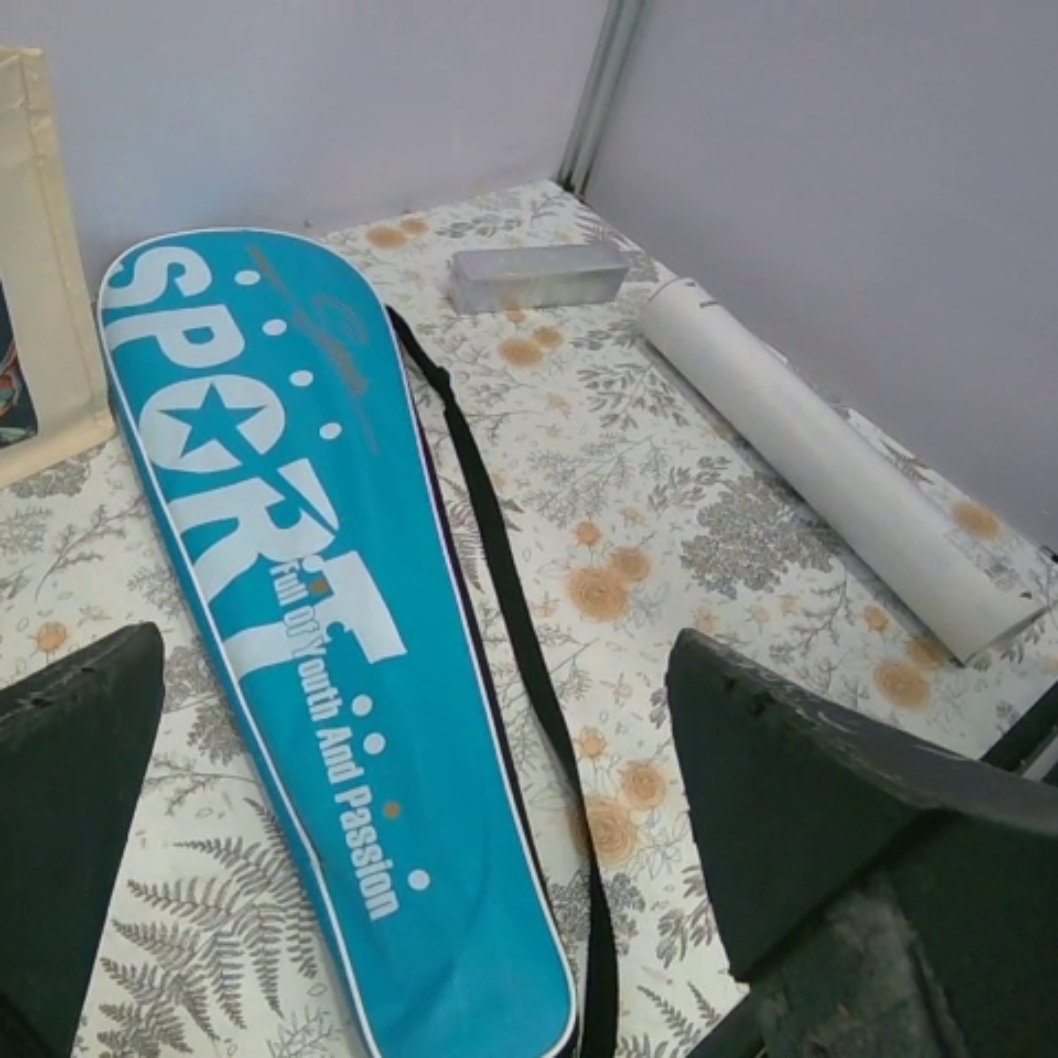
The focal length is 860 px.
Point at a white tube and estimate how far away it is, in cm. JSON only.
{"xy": [880, 512], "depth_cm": 63.4}
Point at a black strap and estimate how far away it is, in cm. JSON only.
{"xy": [600, 1003], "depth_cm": 42.8}
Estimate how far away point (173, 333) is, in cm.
67.0
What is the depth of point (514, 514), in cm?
64.2
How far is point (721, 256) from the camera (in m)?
0.914
